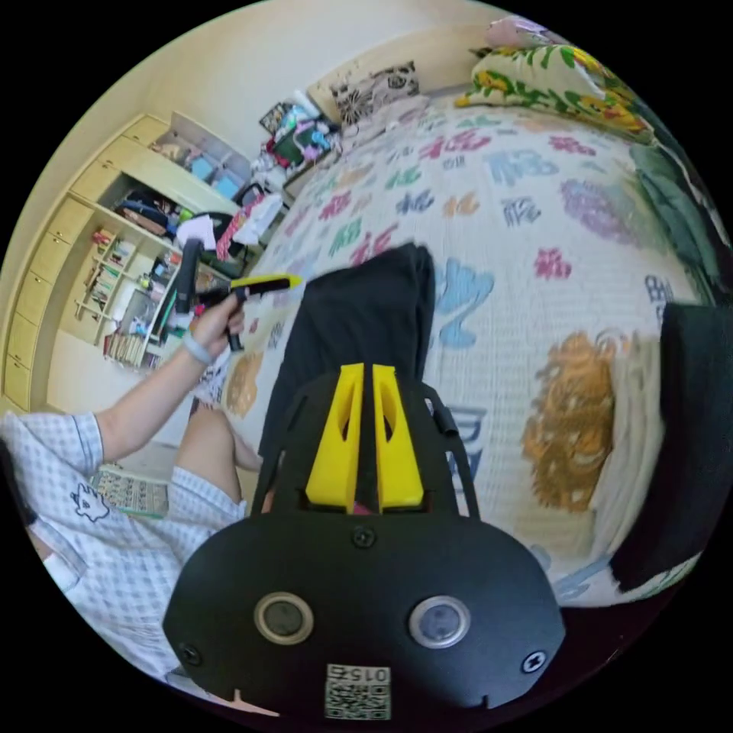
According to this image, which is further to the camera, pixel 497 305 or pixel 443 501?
pixel 497 305

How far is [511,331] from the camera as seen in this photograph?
18.9 cm

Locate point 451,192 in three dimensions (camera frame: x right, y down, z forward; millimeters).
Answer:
(151, -323, 287)

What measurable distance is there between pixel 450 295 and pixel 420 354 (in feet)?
0.28

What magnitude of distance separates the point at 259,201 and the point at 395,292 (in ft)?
5.64

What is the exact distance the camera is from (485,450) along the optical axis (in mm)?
175

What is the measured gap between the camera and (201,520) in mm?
288

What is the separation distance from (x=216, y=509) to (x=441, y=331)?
541 mm

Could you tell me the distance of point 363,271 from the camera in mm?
298

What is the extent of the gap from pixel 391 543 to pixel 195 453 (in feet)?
1.81

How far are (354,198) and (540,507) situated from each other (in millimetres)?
732

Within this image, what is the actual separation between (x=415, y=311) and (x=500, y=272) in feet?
0.38

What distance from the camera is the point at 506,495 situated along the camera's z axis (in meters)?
0.15

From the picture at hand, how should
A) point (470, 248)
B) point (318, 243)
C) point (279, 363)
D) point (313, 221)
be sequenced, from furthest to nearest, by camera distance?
point (313, 221), point (318, 243), point (279, 363), point (470, 248)

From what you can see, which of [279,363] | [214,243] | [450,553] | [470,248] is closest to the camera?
[450,553]

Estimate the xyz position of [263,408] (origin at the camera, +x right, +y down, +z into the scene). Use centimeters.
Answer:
(-21.6, 7.6, 41.0)

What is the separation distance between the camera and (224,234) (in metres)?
1.28

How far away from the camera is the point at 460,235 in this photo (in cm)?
25.6

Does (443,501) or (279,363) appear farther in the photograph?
(279,363)

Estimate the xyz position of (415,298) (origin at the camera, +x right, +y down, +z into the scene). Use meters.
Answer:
(0.057, -0.087, 0.242)

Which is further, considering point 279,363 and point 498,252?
point 279,363

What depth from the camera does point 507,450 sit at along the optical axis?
0.535ft

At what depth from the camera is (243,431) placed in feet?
1.48
